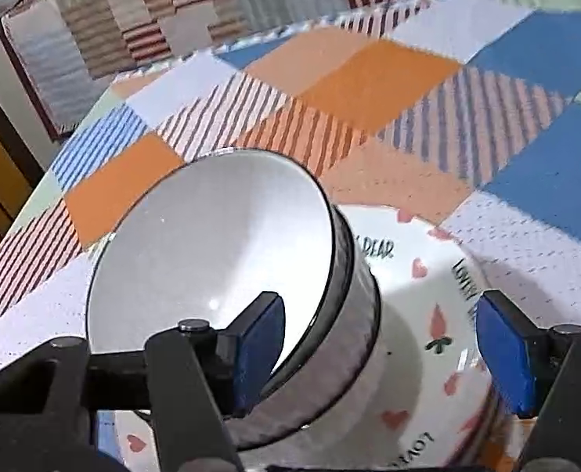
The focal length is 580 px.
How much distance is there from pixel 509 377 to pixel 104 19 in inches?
64.26

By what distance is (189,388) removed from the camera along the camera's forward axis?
0.082 m

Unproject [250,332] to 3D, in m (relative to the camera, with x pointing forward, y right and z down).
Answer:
(0.118, -0.008, 0.020)

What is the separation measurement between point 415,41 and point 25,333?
18.06 inches

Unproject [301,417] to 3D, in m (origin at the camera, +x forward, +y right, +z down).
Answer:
(0.206, 0.003, 0.066)

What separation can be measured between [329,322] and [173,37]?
4.800ft

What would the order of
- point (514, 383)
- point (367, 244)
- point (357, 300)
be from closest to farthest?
point (514, 383), point (357, 300), point (367, 244)

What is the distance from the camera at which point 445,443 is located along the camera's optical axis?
0.226 metres

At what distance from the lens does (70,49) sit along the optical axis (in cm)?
158.7

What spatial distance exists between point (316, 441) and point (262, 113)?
387 millimetres

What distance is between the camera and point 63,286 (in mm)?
476

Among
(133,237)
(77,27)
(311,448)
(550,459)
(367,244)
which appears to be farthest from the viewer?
(77,27)

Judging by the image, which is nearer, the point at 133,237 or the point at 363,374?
the point at 363,374

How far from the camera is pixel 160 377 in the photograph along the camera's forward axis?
85 mm

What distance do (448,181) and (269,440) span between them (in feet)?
0.816

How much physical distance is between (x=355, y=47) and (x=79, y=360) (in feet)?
1.833

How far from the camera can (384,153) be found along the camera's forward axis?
445 millimetres

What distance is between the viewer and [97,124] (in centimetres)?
69.0

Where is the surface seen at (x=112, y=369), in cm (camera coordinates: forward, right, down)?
(9.5, -3.1, 2.3)

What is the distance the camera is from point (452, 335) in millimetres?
271

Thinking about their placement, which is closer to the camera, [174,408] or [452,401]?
[174,408]

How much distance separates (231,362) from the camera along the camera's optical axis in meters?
0.104

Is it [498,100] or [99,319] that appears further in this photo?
[498,100]
